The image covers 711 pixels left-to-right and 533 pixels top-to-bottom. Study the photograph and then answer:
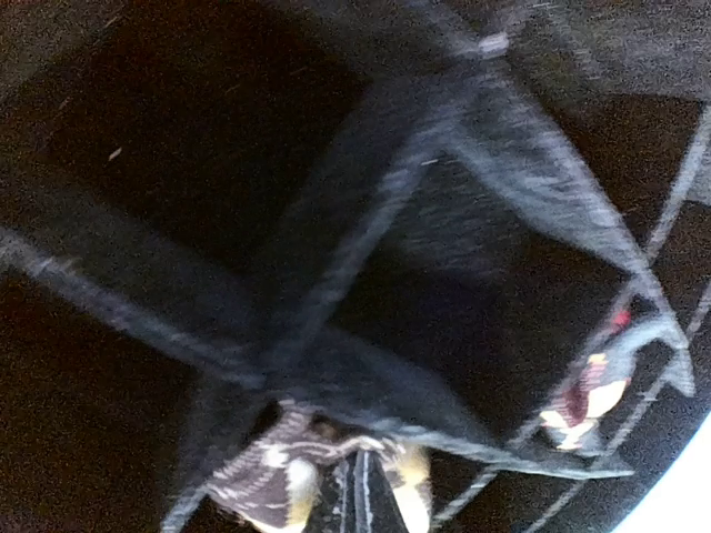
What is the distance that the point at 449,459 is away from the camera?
119mm

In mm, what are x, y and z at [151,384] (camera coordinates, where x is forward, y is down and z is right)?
(124, 43, -72)

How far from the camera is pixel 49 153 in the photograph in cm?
8.8

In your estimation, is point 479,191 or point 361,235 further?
point 479,191

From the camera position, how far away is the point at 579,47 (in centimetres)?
11.9

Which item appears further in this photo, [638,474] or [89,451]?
[638,474]

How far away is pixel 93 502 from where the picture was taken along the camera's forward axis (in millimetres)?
87

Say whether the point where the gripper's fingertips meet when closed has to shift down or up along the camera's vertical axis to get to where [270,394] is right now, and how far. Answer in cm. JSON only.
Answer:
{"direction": "up", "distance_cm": 2.8}

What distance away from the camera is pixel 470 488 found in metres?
0.113

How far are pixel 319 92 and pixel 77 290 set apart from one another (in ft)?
0.277

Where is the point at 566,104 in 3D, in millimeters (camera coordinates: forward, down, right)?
(128, -66, 90)

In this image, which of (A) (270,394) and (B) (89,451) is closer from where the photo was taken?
(A) (270,394)

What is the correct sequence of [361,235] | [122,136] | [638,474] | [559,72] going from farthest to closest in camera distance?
[638,474]
[559,72]
[122,136]
[361,235]

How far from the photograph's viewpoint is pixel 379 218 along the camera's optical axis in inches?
2.74

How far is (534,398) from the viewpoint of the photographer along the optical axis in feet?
0.365

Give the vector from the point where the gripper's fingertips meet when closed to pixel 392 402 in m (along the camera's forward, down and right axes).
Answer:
(0.006, -0.018, 0.010)

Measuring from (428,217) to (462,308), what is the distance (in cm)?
4.2

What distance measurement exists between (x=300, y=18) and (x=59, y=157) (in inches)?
3.24

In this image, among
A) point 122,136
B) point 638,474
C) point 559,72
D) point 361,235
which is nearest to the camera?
point 361,235

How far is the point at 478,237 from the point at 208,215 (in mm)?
96

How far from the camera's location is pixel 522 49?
4.56 inches

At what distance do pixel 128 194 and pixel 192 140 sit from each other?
0.026 m

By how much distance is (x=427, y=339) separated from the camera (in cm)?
14.8

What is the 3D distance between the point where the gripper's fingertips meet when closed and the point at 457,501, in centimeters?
5.1

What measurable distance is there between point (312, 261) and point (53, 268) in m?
0.051

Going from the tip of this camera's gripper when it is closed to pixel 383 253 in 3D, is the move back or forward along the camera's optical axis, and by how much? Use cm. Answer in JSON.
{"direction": "forward", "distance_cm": 3.7}

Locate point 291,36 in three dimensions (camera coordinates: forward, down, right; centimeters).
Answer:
(9.6, -6.7, -1.6)
